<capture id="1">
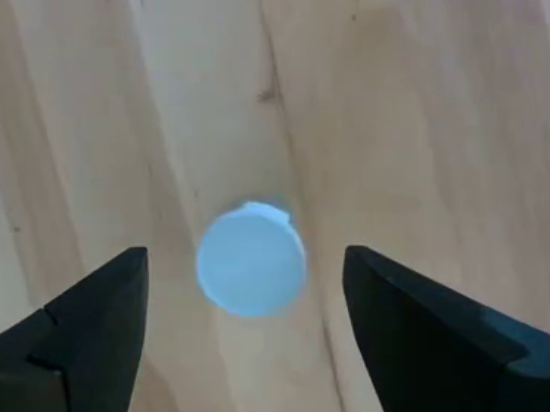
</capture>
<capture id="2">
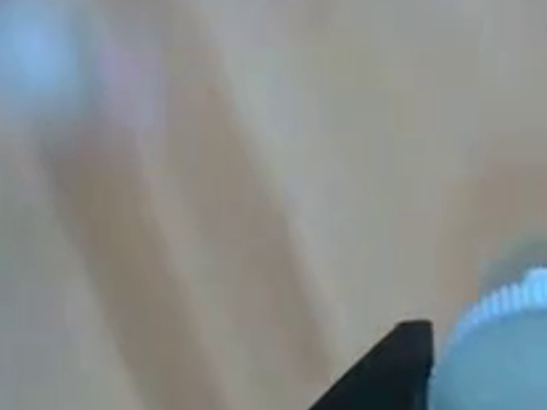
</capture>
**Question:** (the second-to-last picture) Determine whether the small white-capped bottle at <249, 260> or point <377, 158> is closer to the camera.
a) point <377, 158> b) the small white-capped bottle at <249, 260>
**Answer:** b) the small white-capped bottle at <249, 260>

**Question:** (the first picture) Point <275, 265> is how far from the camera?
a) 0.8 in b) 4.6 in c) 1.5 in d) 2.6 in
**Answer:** b) 4.6 in

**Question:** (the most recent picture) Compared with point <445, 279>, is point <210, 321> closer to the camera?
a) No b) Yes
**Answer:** a) No

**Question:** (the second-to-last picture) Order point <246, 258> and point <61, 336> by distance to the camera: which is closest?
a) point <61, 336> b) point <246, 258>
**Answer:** a) point <61, 336>

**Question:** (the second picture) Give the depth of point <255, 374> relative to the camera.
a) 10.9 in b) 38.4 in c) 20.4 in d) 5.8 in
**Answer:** a) 10.9 in

